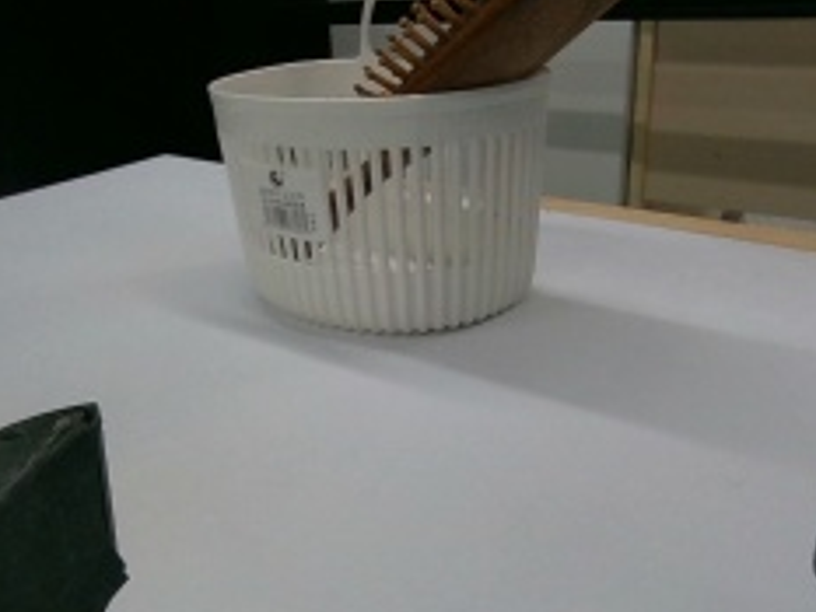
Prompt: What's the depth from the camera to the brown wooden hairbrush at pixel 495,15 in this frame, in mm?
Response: It's 258 mm away.

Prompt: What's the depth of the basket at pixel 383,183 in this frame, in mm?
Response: It's 299 mm away.

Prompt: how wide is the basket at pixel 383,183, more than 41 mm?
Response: Yes.

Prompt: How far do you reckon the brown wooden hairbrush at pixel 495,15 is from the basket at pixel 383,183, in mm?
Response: Looks like 73 mm.

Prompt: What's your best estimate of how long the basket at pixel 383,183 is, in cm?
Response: I'd guess 13 cm.

